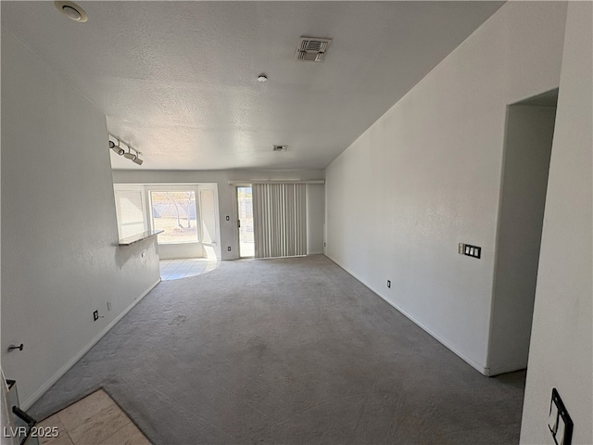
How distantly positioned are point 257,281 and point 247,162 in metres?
2.69

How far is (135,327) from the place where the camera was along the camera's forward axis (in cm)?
275

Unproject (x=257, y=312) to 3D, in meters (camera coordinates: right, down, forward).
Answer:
(-0.51, 1.17, 3.11)

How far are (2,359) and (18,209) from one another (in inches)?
36.3

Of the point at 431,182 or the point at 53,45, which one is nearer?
the point at 53,45

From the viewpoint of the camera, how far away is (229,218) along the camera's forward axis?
629 cm

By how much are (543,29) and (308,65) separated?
146 centimetres

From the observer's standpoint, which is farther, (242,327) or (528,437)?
(242,327)

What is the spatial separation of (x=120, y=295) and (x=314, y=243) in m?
4.63

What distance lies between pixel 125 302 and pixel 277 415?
2597 mm

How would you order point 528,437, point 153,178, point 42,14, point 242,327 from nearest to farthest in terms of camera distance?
point 528,437 → point 42,14 → point 242,327 → point 153,178

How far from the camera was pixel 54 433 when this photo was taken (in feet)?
4.83

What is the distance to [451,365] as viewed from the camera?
2004 millimetres

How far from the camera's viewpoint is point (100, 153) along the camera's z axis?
2703mm

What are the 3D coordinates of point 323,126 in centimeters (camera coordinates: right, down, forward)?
(39, -136, 340)

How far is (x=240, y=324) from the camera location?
281 cm

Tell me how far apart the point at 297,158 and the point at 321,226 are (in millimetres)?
2196

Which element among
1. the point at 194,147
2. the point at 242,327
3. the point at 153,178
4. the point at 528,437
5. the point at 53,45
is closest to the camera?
the point at 528,437

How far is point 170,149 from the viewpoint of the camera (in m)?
4.22

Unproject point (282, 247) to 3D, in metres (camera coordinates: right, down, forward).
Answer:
(-0.39, 0.70, 6.58)

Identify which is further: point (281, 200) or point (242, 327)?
point (281, 200)

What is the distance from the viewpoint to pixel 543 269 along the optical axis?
0.81m

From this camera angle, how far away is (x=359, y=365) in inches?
80.7
